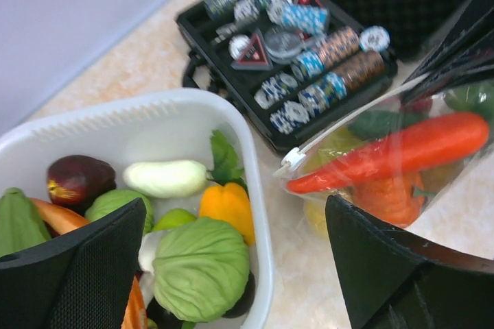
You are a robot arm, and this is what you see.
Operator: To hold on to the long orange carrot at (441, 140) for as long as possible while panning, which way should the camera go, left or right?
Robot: right
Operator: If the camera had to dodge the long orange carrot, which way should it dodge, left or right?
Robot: left
